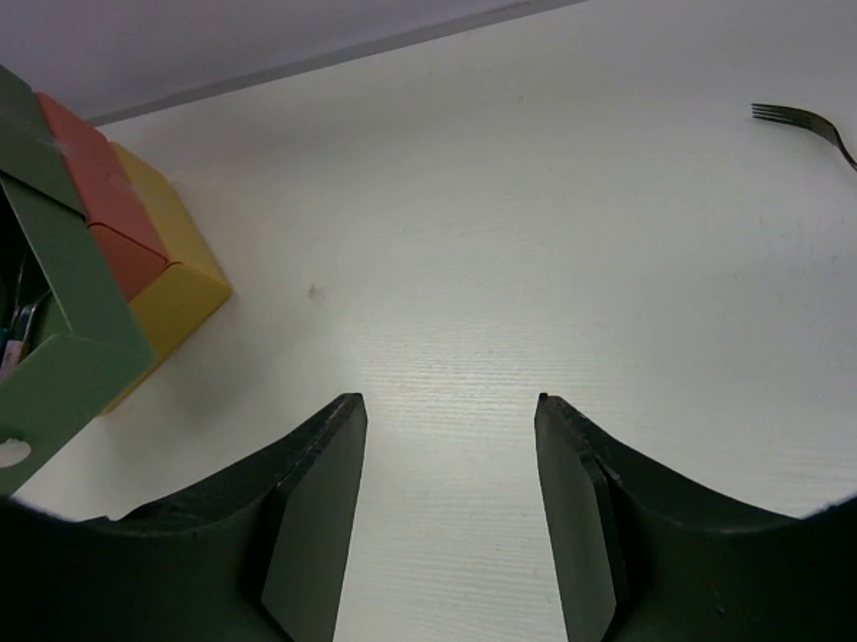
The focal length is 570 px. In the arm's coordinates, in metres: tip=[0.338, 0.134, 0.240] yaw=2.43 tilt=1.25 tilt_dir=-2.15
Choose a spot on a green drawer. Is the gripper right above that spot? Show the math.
Green drawer: at (88, 347)
Spot straight below the gripper: (594, 487)
Offset right in the picture ≈ -0.245 m
Offset up in the picture ≈ 0.070 m
Picture right, in the arm's axes = (cos(yaw), sin(yaw)) = (cos(2.43), sin(2.43)) = (-0.757, 0.653)
Picture up, in the arm's axes = (-sin(yaw), cos(yaw)) = (-0.653, -0.757)
Move = offset right · picture right + offset up · picture up = -0.245 · (-0.757, 0.653) + 0.070 · (-0.653, -0.757) = (0.140, -0.213) m
Goal = tip + move = (0.338, 0.134) + (0.140, -0.213) = (0.478, -0.079) m
Length of the move = √(0.140² + (-0.213)²) = 0.255 m
Lined up (within 0.02 m)? 0.255 ≥ 0.02, so no
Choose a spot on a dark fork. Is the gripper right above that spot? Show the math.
Dark fork: at (779, 114)
Spot straight below the gripper: (594, 487)
Offset right in the picture ≈ 0.150 m
Offset up in the picture ≈ 0.239 m
Picture right, in the arm's axes = (cos(yaw), sin(yaw)) = (cos(2.43), sin(2.43)) = (-0.757, 0.653)
Picture up, in the arm's axes = (-sin(yaw), cos(yaw)) = (-0.653, -0.757)
Move = offset right · picture right + offset up · picture up = 0.150 · (-0.757, 0.653) + 0.239 · (-0.653, -0.757) = (-0.270, -0.083) m
Goal = tip + move = (0.338, 0.134) + (-0.270, -0.083) = (0.068, 0.051) m
Length of the move = √((-0.270)² + (-0.083)²) = 0.282 m
Lined up (within 0.02 m)? 0.282 ≥ 0.02, so no
